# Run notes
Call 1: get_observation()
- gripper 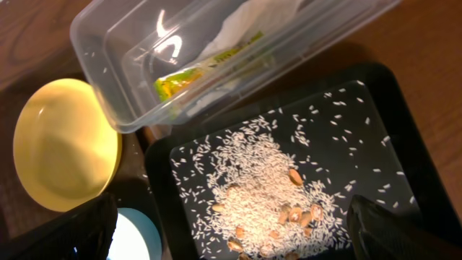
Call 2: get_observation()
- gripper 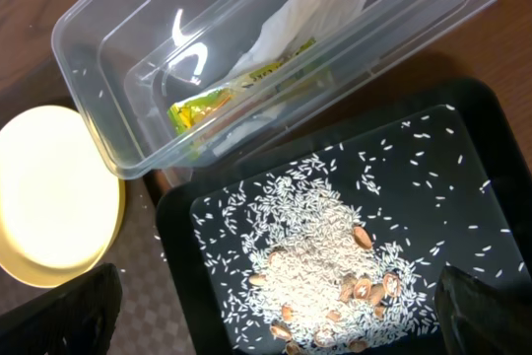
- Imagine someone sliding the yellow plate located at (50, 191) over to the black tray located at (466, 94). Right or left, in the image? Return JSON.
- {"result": "right"}
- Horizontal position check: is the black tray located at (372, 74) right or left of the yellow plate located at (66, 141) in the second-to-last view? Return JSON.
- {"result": "right"}
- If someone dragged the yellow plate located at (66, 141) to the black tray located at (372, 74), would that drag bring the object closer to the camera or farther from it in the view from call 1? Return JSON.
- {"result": "closer"}
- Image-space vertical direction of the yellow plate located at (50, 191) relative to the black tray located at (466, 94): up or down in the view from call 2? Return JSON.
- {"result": "down"}
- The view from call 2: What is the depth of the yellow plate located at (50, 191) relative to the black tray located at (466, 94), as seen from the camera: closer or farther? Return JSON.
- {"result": "farther"}
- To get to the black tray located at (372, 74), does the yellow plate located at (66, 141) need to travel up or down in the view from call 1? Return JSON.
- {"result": "up"}
